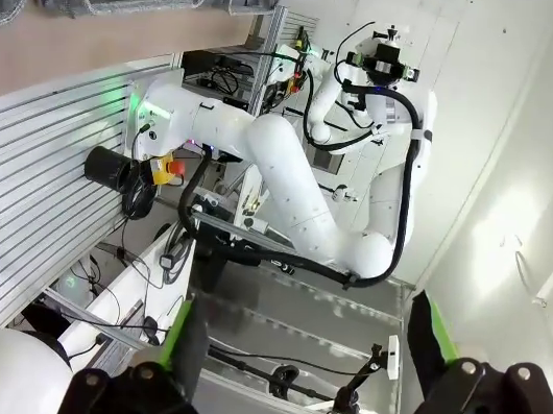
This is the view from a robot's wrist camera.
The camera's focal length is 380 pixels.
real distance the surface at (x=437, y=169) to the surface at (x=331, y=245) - 324 cm.
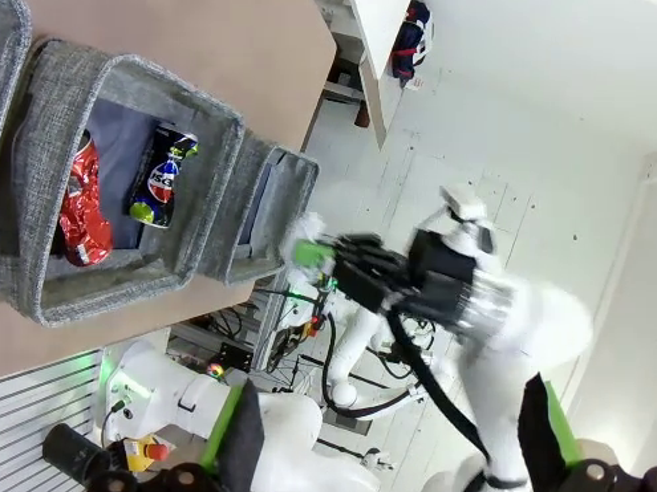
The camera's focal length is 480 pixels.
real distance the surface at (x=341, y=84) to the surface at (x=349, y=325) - 178 cm.
